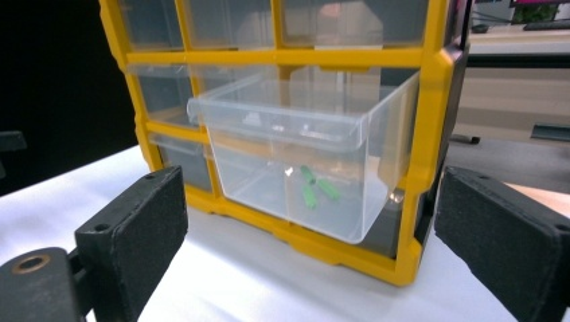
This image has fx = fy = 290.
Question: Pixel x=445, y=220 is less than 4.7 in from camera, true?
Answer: Yes.

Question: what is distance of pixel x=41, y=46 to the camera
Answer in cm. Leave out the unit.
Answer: 102.2

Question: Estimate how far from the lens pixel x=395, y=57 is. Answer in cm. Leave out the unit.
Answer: 19.8

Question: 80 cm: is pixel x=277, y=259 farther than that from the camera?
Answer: No.

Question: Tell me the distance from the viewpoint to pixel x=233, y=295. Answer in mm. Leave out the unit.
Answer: 285

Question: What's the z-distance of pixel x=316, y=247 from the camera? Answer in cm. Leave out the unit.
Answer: 30.6

